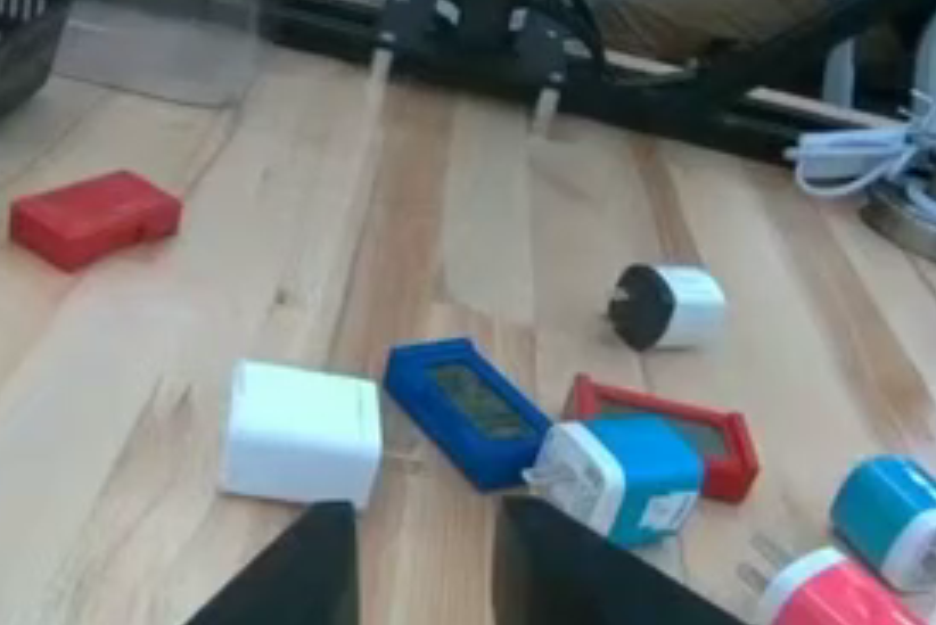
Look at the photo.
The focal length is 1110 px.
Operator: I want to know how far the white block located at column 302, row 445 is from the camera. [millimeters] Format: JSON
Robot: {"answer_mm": 318}
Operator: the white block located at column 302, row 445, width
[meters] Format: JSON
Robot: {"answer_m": 0.043}
